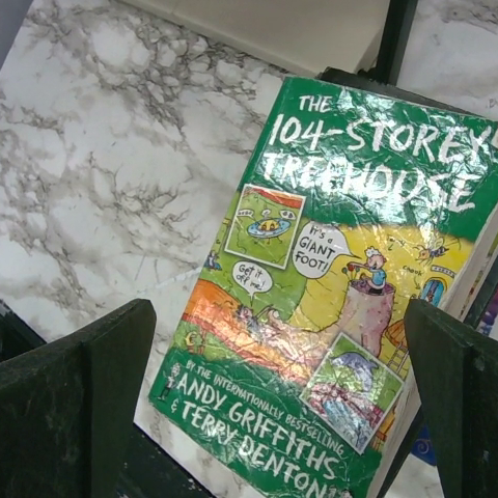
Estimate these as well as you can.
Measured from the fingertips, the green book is 85 millimetres away.
